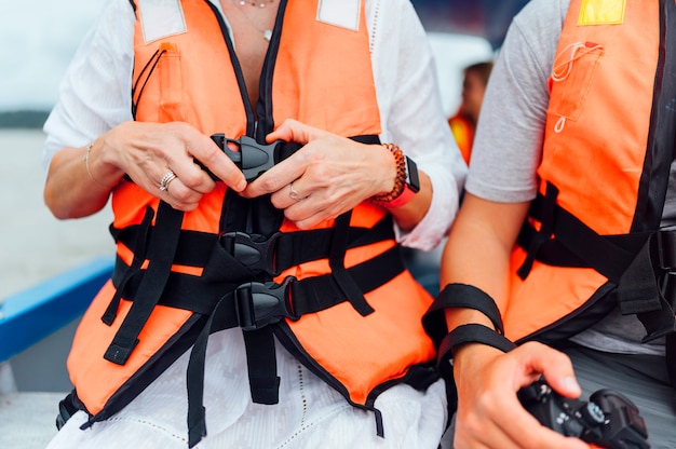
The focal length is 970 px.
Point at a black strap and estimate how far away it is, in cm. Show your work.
Position in the image: (299, 291)
Edges: (124, 298), (405, 268)
Size in pixels = sqrt((405 - 124)^2 + (298 - 268)^2) = 283 px
Physical size ≈ 31.5 cm
Depth = focal length * physical size / size in pixels = 970 * 31.5 / 283 = 108.0 cm
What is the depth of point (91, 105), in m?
1.193
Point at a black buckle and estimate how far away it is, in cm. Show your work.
Position in the image: (247, 154)
Edges: (212, 139), (274, 162)
Size in pixels = sqrt((274 - 212)^2 + (162 - 139)^2) = 66 px
Physical size ≈ 7.2 cm
Depth = focal length * physical size / size in pixels = 970 * 7.2 / 66 = 105.8 cm
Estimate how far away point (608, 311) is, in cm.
109.3
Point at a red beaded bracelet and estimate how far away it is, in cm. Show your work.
Position in the image: (396, 178)
Edges: (387, 204), (400, 148)
Size in pixels = sqrt((400 - 387)^2 + (204 - 148)^2) = 57 px
Physical size ≈ 6.8 cm
Depth = focal length * physical size / size in pixels = 970 * 6.8 / 57 = 115.7 cm
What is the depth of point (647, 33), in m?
1.058
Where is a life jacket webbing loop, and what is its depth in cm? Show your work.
Position in the image: (149, 285)
Edges: (119, 363), (177, 212)
Size in pixels = sqrt((177 - 119)^2 + (363 - 212)^2) = 162 px
Physical size ≈ 17.8 cm
Depth = focal length * physical size / size in pixels = 970 * 17.8 / 162 = 106.6 cm
